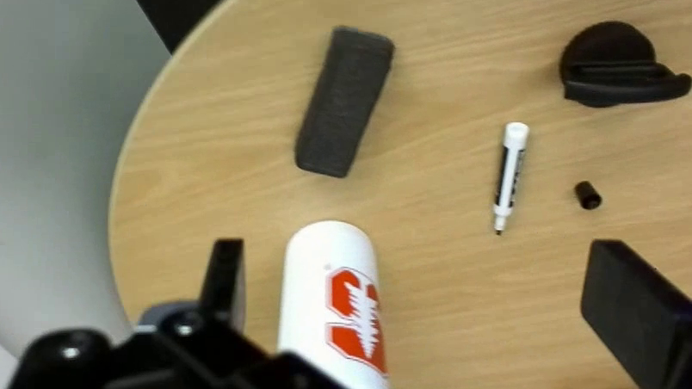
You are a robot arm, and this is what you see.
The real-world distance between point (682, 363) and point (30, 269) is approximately 64.8 cm.
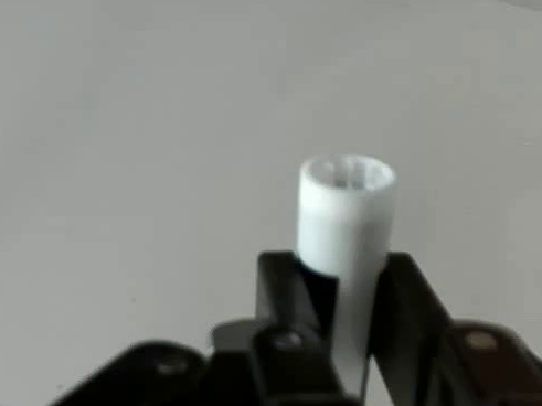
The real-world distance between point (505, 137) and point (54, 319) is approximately 21.6 cm.
